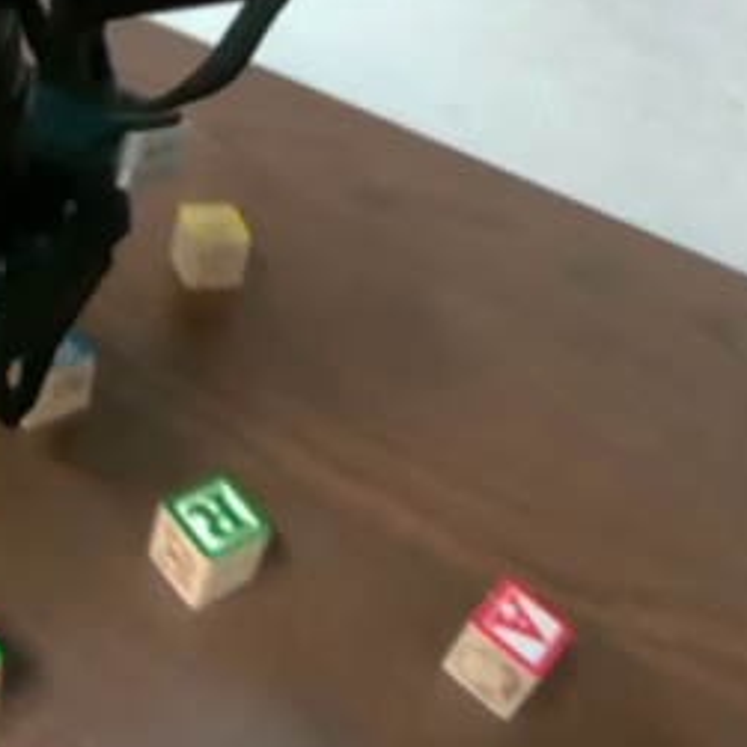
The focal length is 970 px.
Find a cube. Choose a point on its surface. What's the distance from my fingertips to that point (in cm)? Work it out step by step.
Where the fingertips would meet: at (328, 632), depth ≈ 9.5 cm
Cube: at (513, 638), depth ≈ 34.1 cm
Forward = object depth - fingertip depth = 34.1 - 9.5 = 24.6 cm
Right of the fingertips ≈ 6.5 cm
Down from the fingertips ≈ 9.3 cm
Straight-line distance = sqrt(forward^2 + right^2 + down^2) = sqrt(24.6^2 + 6.5^2 + 9.3^2) = 27.1 cm
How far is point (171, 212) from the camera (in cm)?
53.3
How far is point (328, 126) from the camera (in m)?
0.659
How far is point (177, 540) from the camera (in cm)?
34.3
